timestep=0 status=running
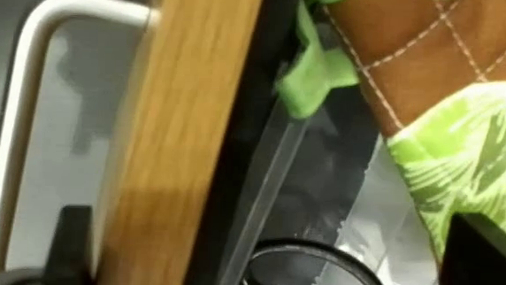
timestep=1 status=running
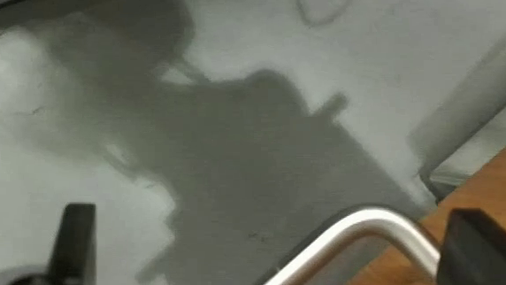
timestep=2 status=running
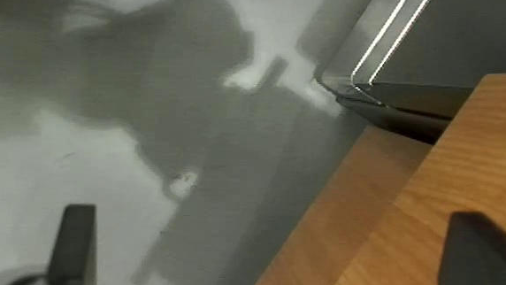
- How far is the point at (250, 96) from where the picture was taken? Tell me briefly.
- Roughly 101.6 cm from the viewpoint.
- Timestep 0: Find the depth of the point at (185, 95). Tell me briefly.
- The depth is 13.4 cm.
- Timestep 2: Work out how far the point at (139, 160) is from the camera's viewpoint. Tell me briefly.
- About 101.8 cm from the camera.
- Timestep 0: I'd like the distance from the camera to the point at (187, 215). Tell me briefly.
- Approximately 14.0 cm.
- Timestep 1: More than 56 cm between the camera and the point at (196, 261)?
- yes
